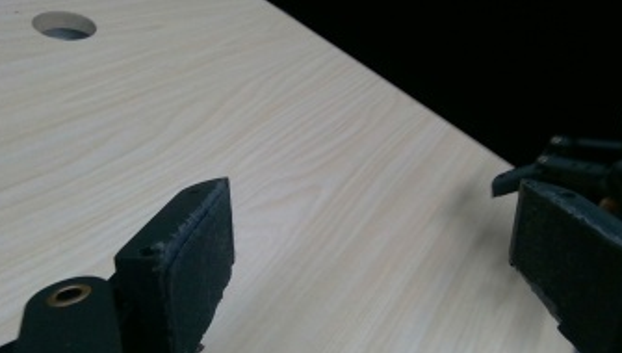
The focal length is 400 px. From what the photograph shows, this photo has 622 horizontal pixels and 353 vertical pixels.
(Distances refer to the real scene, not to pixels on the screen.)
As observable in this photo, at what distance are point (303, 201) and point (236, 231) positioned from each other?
63 mm

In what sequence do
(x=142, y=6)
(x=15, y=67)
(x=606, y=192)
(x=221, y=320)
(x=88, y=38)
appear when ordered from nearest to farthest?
(x=221, y=320)
(x=606, y=192)
(x=15, y=67)
(x=88, y=38)
(x=142, y=6)

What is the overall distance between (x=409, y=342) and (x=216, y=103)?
0.26 m

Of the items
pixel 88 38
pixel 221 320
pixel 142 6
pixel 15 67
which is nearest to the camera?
pixel 221 320

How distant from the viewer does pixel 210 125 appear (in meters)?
0.36

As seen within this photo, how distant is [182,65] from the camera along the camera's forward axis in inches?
15.94

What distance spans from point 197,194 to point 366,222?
0.26 m

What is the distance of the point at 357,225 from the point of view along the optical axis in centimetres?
32.5

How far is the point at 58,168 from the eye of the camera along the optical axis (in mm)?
284

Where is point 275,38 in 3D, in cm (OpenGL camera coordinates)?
(-4.2, 16.8, -49.4)

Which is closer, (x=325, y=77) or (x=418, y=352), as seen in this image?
(x=418, y=352)

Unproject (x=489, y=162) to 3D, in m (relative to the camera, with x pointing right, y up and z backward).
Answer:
(0.203, 0.016, -0.445)

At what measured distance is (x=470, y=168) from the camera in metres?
0.43

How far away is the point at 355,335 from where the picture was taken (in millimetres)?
260

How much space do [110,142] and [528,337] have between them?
350mm

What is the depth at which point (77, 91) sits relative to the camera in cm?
33.7

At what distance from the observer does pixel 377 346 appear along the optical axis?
0.26 metres

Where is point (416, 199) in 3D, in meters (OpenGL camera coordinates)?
(0.098, -0.022, -0.368)

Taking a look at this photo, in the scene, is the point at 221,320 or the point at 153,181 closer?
the point at 221,320

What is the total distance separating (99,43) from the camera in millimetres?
388

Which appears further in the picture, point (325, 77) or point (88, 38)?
point (325, 77)

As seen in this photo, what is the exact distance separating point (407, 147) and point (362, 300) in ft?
0.63

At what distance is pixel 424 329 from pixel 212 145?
21.9 centimetres
